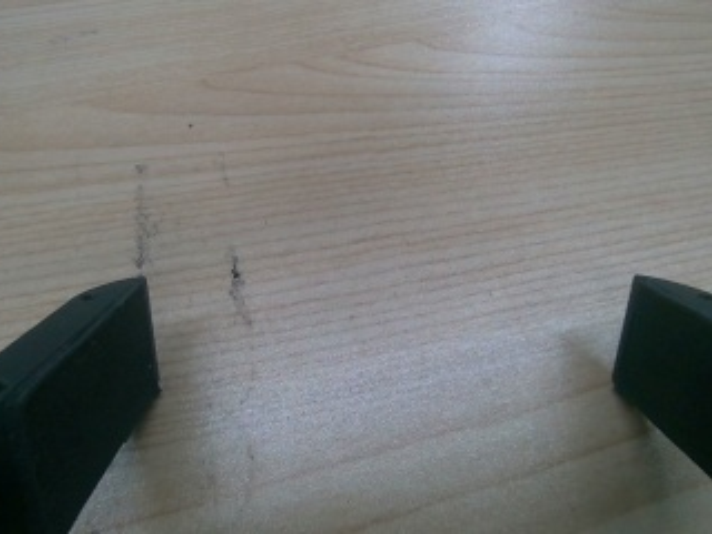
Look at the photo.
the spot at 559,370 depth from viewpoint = 10.2 cm.
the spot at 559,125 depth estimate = 13.0 cm.
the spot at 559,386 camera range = 10.0 cm.
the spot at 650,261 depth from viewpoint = 11.4 cm.
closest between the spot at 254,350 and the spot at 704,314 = The spot at 704,314.
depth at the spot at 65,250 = 10.9 cm.
